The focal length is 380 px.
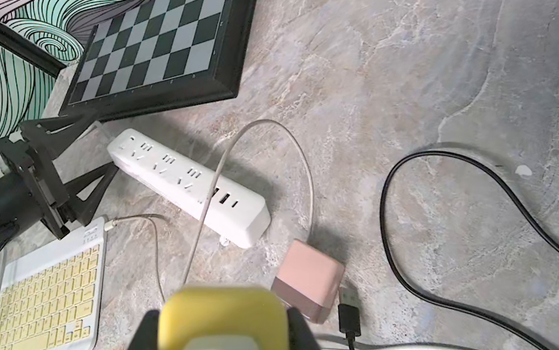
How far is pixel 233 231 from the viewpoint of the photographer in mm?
346

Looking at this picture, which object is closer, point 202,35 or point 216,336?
point 216,336

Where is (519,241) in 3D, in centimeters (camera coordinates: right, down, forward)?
(14.6, 3.5, 27.7)

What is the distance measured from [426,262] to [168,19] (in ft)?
1.403

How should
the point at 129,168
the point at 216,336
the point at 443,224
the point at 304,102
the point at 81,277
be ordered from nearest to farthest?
the point at 216,336 < the point at 443,224 < the point at 304,102 < the point at 129,168 < the point at 81,277

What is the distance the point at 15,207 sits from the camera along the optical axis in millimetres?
352

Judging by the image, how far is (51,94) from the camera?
74.3 cm

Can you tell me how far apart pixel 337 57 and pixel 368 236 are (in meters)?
0.167

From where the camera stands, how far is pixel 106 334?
0.430 m

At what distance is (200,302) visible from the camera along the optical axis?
0.261 feet

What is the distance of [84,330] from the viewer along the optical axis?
0.443 meters

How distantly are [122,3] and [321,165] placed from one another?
464 mm

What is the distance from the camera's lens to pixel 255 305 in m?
0.082

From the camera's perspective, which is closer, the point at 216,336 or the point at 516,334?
the point at 216,336

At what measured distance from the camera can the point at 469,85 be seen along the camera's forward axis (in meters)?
0.318

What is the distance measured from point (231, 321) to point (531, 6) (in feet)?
1.122

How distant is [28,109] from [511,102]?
0.852 metres

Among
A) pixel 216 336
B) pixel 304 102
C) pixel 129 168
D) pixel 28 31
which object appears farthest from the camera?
pixel 28 31

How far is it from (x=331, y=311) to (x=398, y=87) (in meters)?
0.181

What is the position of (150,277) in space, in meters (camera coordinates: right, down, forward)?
(-0.143, 0.103, 0.423)

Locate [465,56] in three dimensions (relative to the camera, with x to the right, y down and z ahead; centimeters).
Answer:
(14.7, -9.1, 32.6)

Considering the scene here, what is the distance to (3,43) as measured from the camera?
685 millimetres

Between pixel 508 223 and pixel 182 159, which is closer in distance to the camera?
pixel 508 223
